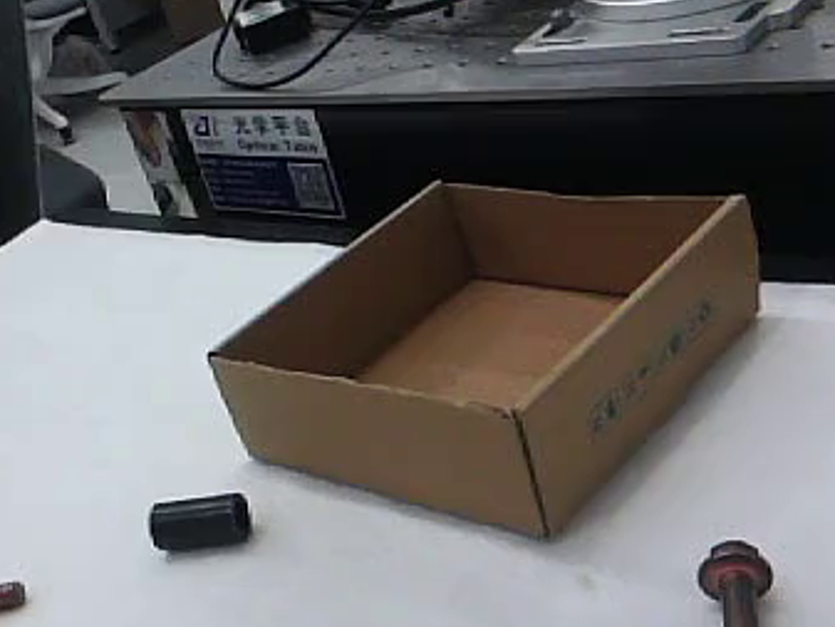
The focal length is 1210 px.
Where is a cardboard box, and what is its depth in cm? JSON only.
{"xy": [486, 353], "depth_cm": 48.9}
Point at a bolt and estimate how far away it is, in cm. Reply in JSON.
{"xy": [734, 576], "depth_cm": 33.9}
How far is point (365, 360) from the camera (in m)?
0.511
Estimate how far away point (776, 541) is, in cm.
36.2
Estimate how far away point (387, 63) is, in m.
0.656
